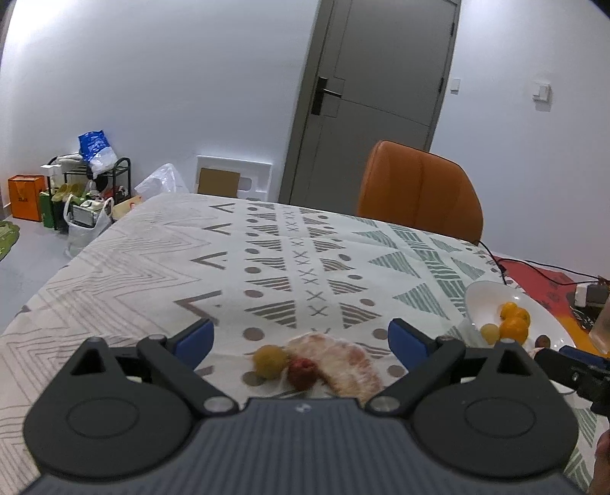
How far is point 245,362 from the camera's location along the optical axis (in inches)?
8.46

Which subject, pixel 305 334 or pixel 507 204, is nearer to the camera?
pixel 305 334

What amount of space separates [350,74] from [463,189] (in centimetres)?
107.0

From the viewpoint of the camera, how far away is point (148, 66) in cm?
125.2

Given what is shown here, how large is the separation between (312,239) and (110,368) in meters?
0.370

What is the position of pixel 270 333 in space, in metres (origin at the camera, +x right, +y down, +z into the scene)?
(-0.029, 0.072, 0.250)

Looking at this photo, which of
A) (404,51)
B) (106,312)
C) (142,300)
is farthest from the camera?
(404,51)

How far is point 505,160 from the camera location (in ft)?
3.293

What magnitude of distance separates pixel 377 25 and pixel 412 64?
33.0 cm

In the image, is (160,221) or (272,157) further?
(272,157)

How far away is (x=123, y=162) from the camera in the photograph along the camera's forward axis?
4.902ft

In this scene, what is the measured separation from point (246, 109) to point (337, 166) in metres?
0.660

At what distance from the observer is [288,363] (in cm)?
20.6

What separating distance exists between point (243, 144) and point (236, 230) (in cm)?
136.1

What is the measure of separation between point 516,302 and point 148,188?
5.501 feet

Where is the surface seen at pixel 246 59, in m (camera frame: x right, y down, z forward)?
(-0.323, -1.125, 1.329)

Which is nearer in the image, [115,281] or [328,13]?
[115,281]

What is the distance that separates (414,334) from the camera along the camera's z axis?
0.113 meters

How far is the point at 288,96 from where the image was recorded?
4.824 feet

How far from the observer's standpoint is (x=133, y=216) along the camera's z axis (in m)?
0.385

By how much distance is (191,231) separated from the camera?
0.379m

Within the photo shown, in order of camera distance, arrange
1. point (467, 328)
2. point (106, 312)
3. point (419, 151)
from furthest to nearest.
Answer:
1. point (419, 151)
2. point (467, 328)
3. point (106, 312)

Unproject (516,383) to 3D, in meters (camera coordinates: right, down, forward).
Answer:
(0.059, 0.036, 0.055)
